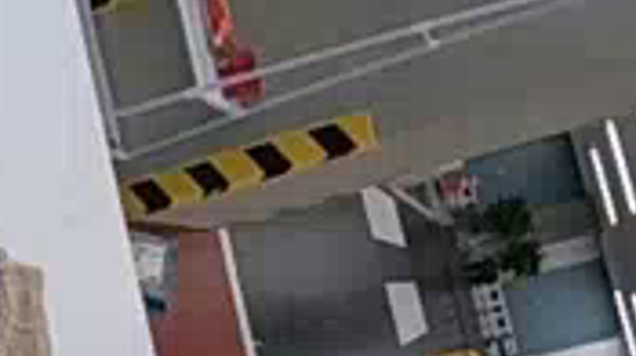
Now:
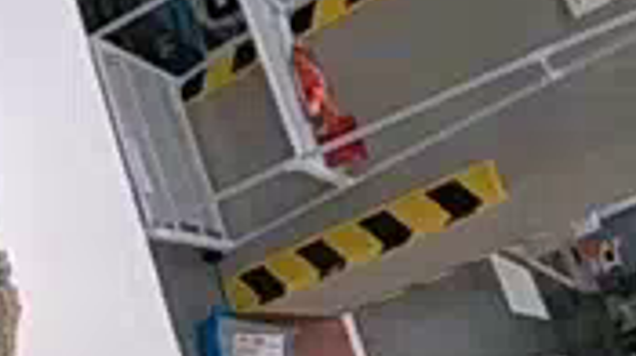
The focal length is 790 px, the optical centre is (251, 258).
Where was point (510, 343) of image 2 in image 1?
[368, 267]
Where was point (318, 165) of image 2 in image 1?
[215, 96]
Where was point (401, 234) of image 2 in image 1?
[282, 165]
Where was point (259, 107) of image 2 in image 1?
[164, 27]
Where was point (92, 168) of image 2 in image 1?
[91, 155]
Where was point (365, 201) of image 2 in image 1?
[253, 131]
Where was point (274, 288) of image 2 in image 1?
[160, 201]
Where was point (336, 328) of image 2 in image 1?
[212, 241]
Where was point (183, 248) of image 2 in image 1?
hidden
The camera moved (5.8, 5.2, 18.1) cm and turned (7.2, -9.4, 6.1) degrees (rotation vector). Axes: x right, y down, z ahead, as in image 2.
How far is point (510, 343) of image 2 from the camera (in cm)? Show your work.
In image 1: (368, 267)
Lens distortion: small
Without the rotation = (368, 267) rotated by (-7.2, 9.4, -6.1) degrees = (512, 349)
Parallax in y = 349 − 343 = 6 px, too small to triangulate
Depth by eye ≈ 572.8 cm
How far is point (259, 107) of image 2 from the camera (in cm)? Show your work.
In image 1: (164, 27)
Lens distortion: small
Without the rotation = (164, 27) rotated by (-7.2, 9.4, -6.1) degrees = (276, 136)
Parallax in y = 136 − 107 = 29 px
Pixels from centre = 136 − 258 = -122 px
Depth = (focal length × move down − pixels from centre × move ahead) ÷ parallax = (790 × 5.2 − (-122) × 18.1) ÷ 29 = (4108 − (-2208.2)) ÷ 29 = 6316.2 ÷ 29 = 217.8 cm
